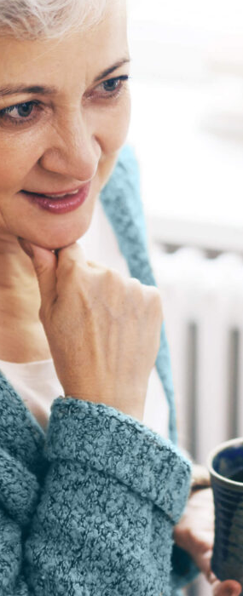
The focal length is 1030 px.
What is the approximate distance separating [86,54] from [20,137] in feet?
0.29

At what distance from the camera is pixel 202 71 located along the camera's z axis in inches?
76.3

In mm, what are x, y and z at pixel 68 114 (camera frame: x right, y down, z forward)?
(-45, -156, 887)

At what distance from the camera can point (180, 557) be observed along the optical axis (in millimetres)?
1208

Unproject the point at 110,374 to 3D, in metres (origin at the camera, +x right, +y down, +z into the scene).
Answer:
(-0.01, 0.07, 0.91)

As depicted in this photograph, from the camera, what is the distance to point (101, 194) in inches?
48.3

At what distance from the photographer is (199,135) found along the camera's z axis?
1769mm

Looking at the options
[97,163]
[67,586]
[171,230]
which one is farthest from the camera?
[171,230]

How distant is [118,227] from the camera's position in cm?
122

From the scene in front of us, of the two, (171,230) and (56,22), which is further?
(171,230)

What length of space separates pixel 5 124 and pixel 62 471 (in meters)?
0.29

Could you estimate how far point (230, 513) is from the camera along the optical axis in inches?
37.6

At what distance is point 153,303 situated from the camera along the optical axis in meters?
1.00

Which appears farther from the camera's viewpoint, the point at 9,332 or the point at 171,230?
the point at 171,230

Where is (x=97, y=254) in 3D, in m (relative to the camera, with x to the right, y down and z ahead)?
(-0.04, -0.07, 1.61)

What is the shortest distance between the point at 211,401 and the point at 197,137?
46 centimetres

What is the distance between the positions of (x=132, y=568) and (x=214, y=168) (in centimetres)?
94

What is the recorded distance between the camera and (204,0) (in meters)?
1.90

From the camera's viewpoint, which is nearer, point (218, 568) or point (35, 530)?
point (35, 530)

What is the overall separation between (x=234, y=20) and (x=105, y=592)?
1.31 metres

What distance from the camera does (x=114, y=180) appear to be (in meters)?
1.22

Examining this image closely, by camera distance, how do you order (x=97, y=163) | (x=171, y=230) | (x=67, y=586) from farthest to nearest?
(x=171, y=230) > (x=97, y=163) > (x=67, y=586)

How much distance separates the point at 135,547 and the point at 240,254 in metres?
0.80
